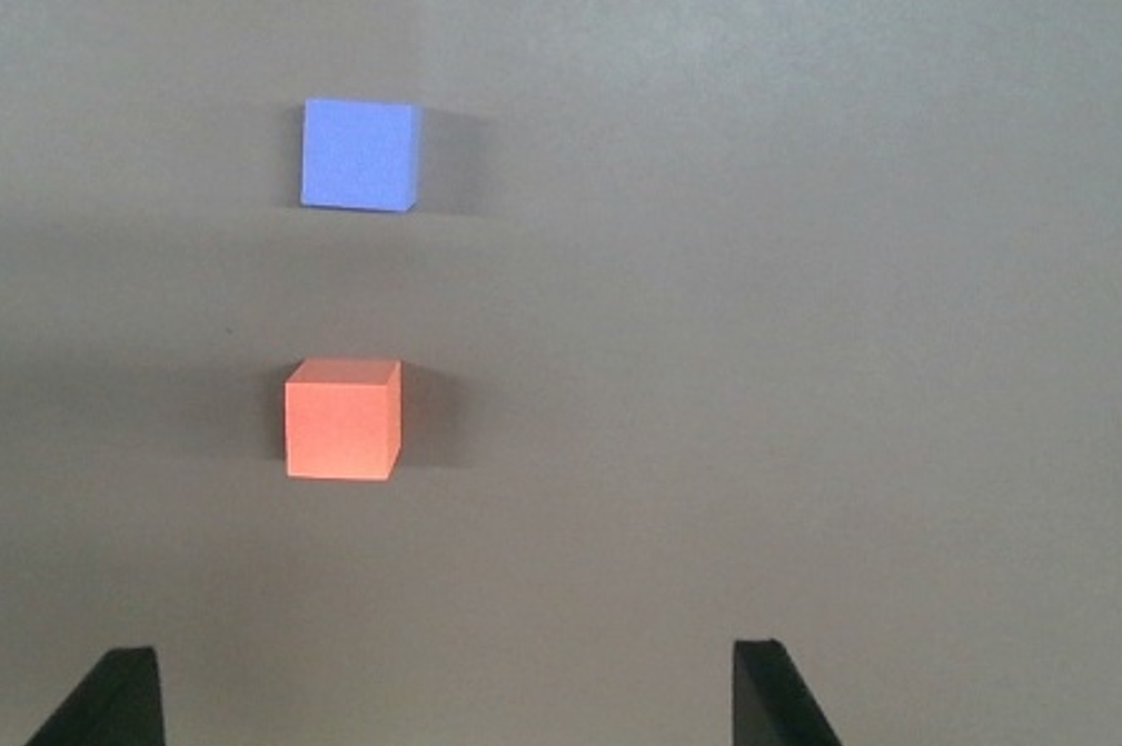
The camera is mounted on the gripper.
A grasp on the blue block requires a jaw opening of about 0.065 m.
The depth of the blue block is 0.548 m.
